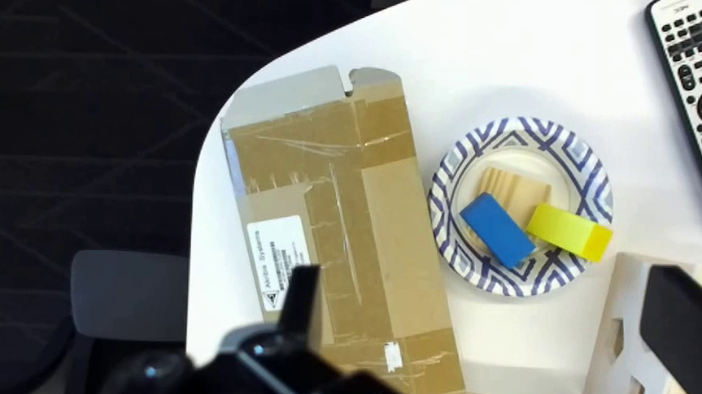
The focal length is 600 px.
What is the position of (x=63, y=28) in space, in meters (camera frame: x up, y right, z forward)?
(0.383, -0.653, 1.392)

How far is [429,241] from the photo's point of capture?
468 mm

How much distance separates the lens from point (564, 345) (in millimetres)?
539

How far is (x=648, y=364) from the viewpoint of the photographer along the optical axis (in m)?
0.422

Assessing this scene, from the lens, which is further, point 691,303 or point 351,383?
point 691,303

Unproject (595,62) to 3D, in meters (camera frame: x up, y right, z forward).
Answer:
(0.116, 0.212, 0.516)

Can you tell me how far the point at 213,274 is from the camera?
56.2 centimetres

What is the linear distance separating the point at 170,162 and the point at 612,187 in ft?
3.548

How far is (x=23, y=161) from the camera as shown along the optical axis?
142.7 centimetres

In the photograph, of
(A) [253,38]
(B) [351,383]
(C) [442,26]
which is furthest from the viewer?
(A) [253,38]

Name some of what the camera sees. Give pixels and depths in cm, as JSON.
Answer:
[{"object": "flat brown cardboard box", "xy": [351, 234], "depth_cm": 47.9}]

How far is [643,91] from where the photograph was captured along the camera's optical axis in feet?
1.685

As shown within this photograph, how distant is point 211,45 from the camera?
4.453 feet

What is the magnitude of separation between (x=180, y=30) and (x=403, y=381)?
111.3 cm

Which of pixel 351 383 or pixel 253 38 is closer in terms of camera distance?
pixel 351 383

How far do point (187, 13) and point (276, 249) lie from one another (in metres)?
1.016

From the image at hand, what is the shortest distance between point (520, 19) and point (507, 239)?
192 millimetres

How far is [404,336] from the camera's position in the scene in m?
0.473
